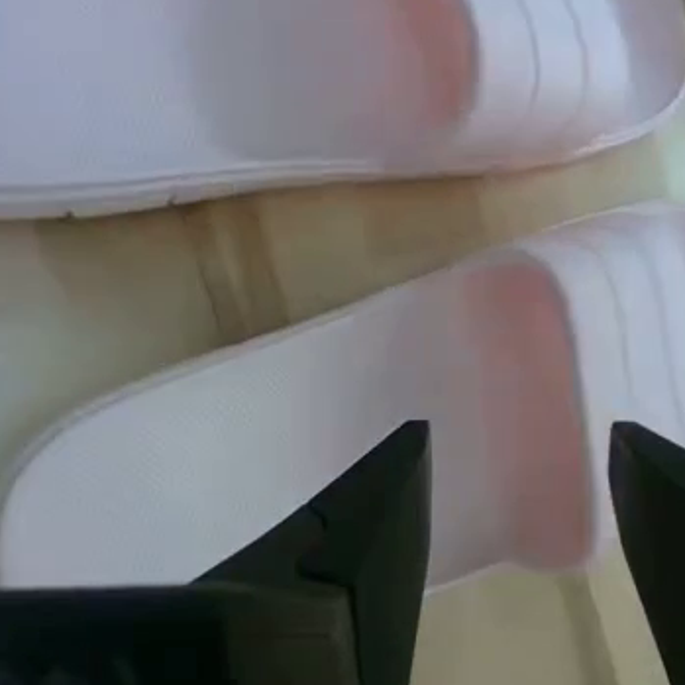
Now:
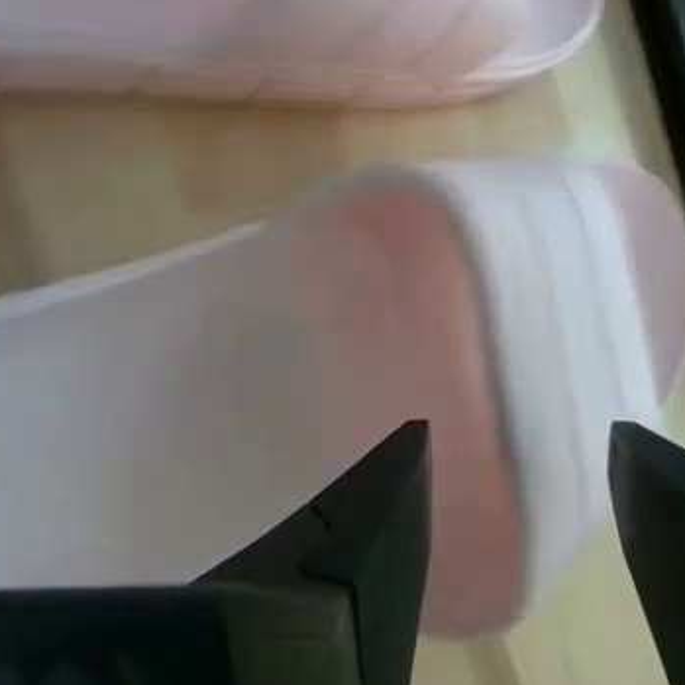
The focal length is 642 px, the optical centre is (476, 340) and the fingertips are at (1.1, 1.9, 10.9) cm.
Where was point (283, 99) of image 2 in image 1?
[442, 175]
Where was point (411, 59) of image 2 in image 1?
[536, 147]
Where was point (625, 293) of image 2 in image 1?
out of view
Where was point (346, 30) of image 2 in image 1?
[491, 141]
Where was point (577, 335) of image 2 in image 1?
[648, 364]
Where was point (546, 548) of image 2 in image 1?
[605, 525]
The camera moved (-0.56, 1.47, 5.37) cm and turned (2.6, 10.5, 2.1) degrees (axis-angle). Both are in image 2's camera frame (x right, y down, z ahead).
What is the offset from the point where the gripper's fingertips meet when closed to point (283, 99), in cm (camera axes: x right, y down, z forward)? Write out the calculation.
Match in image 1: (442, 175)
Lens distortion: small
Corrected for the turn = (442, 175) rotated by (-2.6, -10.5, -2.1) degrees = (317, 205)
Shift in y = 205 - 99 = 106 px
Pixels from centre = 205 - 340 = -135 px
Depth = (focal length * move down - pixels from centre * move ahead) / shift = (642 * 1.47 - (-135) * 5.37) / 106 = (943.74 - (-724.95)) / 106 = 1668.69 / 106 = 15.7 cm
Right of the camera = (x - centre x) * depth / focal length = (283 - 476) * 15.7 / 642 = -4.7 cm
Down from the camera = (y - centre y) * depth / focal length = (99 - 340) * 15.7 / 642 = -5.9 cm
From the fingertips = (right, down, depth) - fingertips = (-4.7, -5.9, 15.7) - (1.1, 1.9, 10.9) = (-5.8, -7.8, 4.8) cm
Between the fingers? no
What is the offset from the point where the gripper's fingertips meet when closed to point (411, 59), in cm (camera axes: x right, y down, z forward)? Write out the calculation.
Match in image 1: (536, 147)
Lens distortion: small
Corrected for the turn = (536, 147) rotated by (-2.6, -10.5, -2.1) degrees = (411, 178)
Shift in y = 178 - 59 = 119 px
Pixels from centre = 178 - 340 = -162 px
Depth = (focal length * move down - pixels from centre * move ahead) / shift = (642 * 1.47 - (-162) * 5.37) / 119 = (943.74 - (-869.94)) / 119 = 1813.68 / 119 = 15.2 cm
Right of the camera = (x - centre x) * depth / focal length = (411 - 476) * 15.2 / 642 = -1.5 cm
Down from the camera = (y - centre y) * depth / focal length = (59 - 340) * 15.2 / 642 = -6.7 cm
From the fingertips = (right, down, depth) - fingertips = (-1.5, -6.7, 15.2) - (1.1, 1.9, 10.9) = (-2.6, -8.6, 4.3) cm
Between the fingers? no
